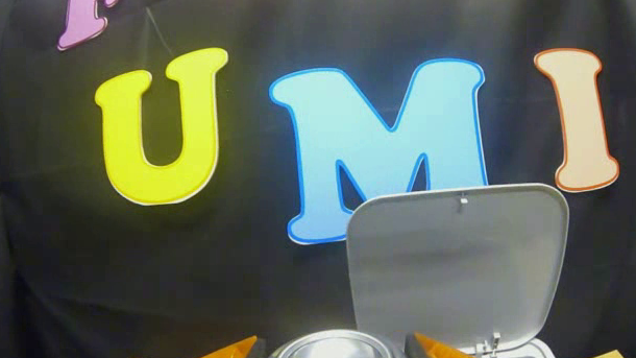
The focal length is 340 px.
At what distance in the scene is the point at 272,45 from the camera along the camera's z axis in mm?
481

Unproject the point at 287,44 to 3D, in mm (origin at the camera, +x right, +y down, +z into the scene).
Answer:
(-50, -237, 477)

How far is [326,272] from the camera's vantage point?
1.573ft

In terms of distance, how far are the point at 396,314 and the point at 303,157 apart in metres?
0.288

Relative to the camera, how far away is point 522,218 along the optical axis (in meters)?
0.213

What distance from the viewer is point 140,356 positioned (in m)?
0.540

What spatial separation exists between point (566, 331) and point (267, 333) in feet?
1.844

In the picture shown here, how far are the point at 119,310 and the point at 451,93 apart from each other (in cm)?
74.6

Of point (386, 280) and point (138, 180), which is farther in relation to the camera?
point (138, 180)

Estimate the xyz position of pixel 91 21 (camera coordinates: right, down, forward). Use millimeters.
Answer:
(-469, -374, 485)

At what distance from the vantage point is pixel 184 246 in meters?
0.507

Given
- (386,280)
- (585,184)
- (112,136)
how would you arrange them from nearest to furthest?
(386,280), (585,184), (112,136)

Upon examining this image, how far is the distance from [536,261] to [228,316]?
0.478 m

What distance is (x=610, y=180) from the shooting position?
414 mm

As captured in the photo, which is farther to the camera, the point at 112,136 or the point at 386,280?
the point at 112,136

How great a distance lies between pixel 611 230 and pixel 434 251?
0.473 meters

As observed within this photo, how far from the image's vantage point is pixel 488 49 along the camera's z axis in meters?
0.433

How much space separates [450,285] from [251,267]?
1.105 ft

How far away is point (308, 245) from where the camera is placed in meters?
0.481

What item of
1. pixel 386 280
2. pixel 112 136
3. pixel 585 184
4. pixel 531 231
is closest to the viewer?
pixel 531 231

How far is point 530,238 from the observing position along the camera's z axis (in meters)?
0.215

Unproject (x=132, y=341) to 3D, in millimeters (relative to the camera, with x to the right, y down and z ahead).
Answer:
(-397, 376, 537)
